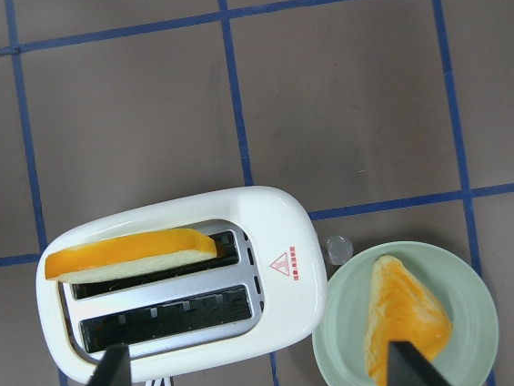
How much distance separates the camera from the green plate?
~0.464 m

Does the toaster surpass 0.18 m in width?
no

The toaster — how long is it?
~0.217 m

